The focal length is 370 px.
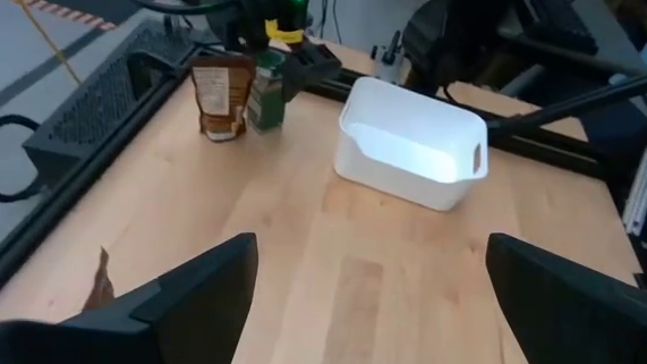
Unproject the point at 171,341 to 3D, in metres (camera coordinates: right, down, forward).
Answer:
(-0.026, 0.027, 0.063)

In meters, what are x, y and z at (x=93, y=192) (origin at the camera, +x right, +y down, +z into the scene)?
(-0.258, 0.012, 0.419)

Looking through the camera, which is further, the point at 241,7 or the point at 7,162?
the point at 7,162

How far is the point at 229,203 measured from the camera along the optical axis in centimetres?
44.3

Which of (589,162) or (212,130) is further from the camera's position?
(589,162)

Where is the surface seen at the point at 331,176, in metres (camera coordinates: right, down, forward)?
(0.011, -0.007, 0.503)

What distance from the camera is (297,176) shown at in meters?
0.492

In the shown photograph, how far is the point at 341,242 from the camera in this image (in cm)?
43.6

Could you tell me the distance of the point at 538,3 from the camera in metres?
0.823

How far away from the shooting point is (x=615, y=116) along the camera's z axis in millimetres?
683

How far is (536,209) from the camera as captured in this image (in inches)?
21.06

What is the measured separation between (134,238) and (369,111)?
0.357 m

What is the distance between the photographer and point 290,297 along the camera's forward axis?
1.247 feet

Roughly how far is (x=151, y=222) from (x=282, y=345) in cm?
19.6

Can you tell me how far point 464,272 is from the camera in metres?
0.437

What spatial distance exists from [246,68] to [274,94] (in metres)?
0.057

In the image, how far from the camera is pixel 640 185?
1.782 feet

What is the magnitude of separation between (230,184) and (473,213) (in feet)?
1.083

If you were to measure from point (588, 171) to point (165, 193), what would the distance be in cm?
66.5

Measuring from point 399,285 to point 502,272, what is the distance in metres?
0.332

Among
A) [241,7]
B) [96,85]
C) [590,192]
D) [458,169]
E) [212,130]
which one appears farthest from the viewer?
[96,85]

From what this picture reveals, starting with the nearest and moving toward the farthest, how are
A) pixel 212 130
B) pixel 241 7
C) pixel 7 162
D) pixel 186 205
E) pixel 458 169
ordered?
pixel 241 7, pixel 186 205, pixel 212 130, pixel 458 169, pixel 7 162

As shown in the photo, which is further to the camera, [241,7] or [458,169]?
[458,169]
